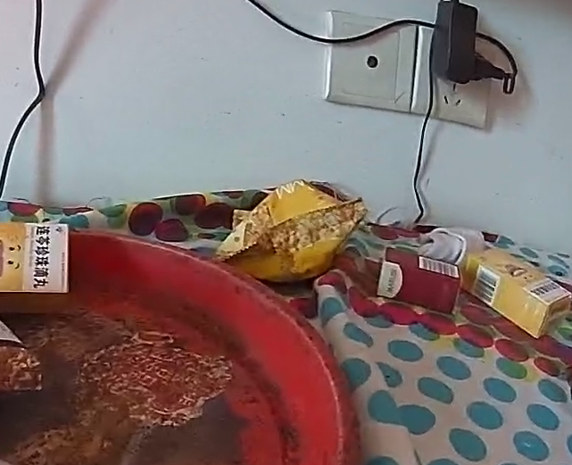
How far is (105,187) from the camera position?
1.631 feet

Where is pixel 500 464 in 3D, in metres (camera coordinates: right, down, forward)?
(0.121, 0.111, 0.257)

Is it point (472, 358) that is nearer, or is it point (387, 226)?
point (472, 358)

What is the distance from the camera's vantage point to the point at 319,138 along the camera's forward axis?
515 millimetres

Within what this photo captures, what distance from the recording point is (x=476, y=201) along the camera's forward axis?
0.56 meters

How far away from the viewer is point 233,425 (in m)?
0.25

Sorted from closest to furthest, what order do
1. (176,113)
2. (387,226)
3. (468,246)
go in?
(468,246) < (176,113) < (387,226)

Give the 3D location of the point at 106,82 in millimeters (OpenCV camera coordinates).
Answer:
(-151, -139, 463)

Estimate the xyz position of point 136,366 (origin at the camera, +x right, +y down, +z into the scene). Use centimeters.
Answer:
(-8.0, 7.2, 28.2)

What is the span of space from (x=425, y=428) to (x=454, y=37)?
327mm

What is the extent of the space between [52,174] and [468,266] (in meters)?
0.38

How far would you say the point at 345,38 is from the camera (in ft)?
1.54

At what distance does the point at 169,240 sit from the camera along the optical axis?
45.1cm

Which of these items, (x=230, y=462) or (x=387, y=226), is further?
(x=387, y=226)

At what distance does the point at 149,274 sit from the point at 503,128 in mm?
400

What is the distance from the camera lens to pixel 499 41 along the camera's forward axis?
1.644ft

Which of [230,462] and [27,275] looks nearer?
[230,462]

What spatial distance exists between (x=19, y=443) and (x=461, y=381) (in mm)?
257

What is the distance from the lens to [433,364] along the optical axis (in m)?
0.34

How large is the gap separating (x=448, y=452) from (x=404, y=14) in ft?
1.25

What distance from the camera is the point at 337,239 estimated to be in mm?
379

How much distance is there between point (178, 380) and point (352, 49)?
34.1cm

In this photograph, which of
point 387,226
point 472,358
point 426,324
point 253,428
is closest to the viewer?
point 253,428
